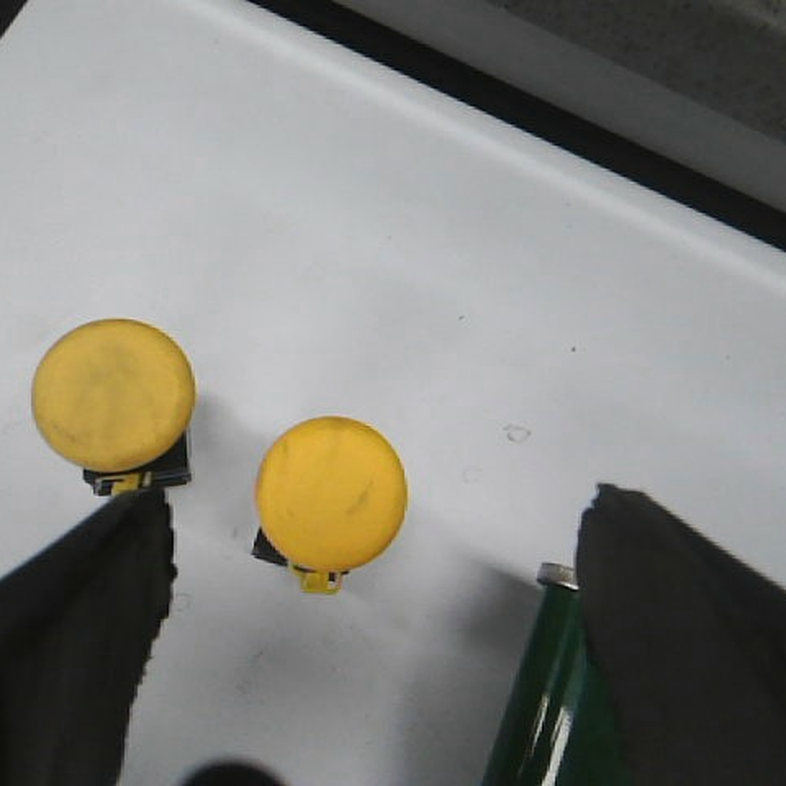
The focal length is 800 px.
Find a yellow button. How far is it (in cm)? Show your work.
Location: (113, 388)
Opposite edges: (33, 395), (195, 395)
Span in the image = 195 − 33 = 162 px
Physical span ≈ 3.7 cm
Depth = focal length × physical span / span in the image = 800 × 3.7 / 162 = 18.3 cm
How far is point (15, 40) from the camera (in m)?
0.298
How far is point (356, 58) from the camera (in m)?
0.320
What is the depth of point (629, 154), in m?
0.324
